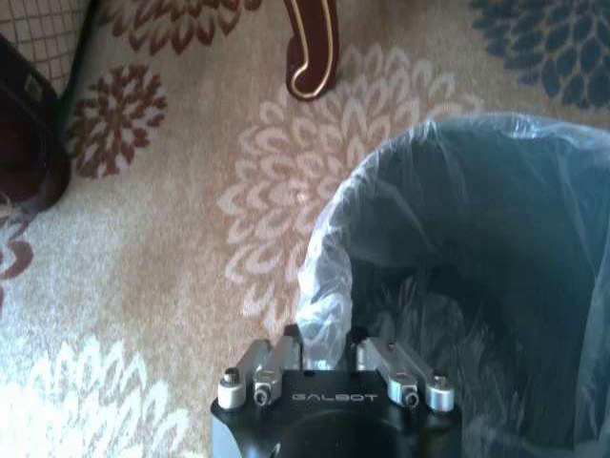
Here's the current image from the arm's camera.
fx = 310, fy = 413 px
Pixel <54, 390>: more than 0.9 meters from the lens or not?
no
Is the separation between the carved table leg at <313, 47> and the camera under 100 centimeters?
yes
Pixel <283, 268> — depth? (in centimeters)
45.9 centimeters
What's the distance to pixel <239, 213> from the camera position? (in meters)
0.503 meters
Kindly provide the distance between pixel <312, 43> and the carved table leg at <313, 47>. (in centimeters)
0.5 centimeters
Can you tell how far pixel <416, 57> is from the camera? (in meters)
0.546 meters
